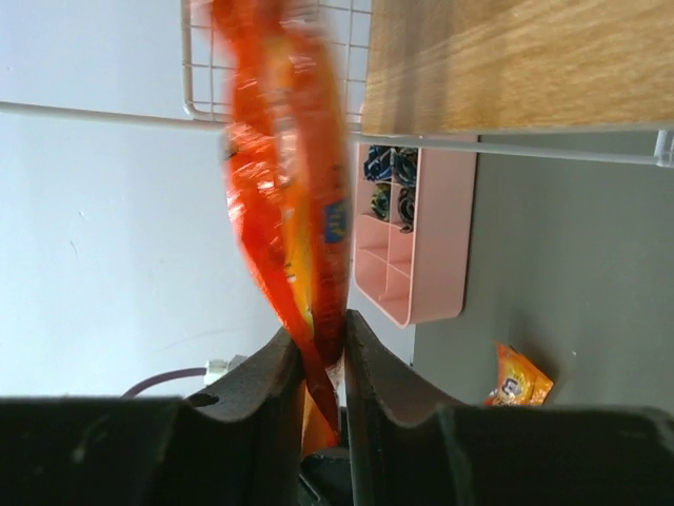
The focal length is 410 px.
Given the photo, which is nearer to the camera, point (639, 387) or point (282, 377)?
point (282, 377)

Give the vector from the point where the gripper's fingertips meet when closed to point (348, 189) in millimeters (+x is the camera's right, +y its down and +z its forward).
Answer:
(7, -38, -41)

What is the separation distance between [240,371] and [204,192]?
597 mm

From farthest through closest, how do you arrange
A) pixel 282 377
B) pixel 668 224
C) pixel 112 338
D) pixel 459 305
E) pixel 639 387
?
1. pixel 112 338
2. pixel 459 305
3. pixel 639 387
4. pixel 668 224
5. pixel 282 377

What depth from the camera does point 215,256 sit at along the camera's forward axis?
0.668m

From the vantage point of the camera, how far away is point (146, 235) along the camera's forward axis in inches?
24.85

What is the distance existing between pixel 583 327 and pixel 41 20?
2.385 ft

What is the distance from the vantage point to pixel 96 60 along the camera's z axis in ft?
1.834

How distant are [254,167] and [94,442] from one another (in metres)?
0.079

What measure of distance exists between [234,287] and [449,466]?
68.3cm

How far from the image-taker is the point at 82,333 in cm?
63.7

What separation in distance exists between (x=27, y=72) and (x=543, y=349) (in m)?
0.714

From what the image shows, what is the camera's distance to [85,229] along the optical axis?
1.983ft

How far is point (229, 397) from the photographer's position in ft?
0.231

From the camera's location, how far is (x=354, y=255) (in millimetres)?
742

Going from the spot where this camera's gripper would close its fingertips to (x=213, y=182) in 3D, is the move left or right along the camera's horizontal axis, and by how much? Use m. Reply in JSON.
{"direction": "left", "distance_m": 0.189}

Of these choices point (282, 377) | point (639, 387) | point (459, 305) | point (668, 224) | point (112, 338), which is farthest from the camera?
point (112, 338)

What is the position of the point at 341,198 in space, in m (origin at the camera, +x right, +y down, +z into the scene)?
(0.001, -0.015, 0.107)

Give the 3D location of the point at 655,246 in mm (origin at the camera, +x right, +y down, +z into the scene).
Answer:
(233, -8, 298)

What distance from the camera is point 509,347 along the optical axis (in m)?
0.425

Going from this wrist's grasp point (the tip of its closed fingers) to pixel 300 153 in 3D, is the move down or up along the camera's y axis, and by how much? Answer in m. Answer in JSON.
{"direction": "up", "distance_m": 0.045}

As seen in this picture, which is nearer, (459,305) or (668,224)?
(668,224)

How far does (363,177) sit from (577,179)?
37.1cm

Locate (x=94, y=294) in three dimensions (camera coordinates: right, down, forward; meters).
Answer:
(-0.373, 0.059, 0.629)

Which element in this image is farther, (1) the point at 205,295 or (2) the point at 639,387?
(1) the point at 205,295

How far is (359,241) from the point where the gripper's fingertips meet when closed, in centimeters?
56.6

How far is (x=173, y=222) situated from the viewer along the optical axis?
2.093 ft
